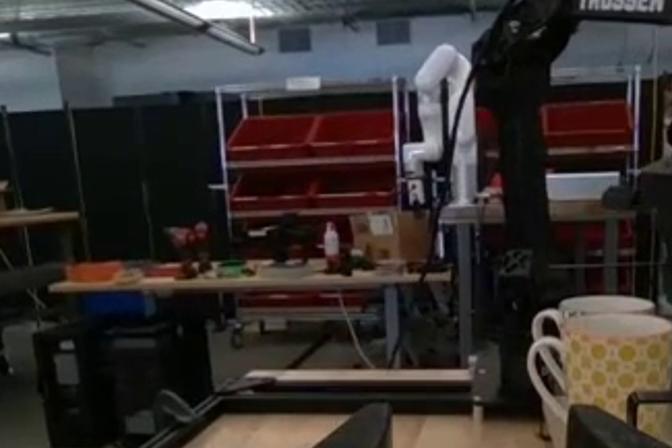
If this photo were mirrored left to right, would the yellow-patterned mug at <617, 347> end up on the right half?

No.

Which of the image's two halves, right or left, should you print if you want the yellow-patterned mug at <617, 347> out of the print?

Left.

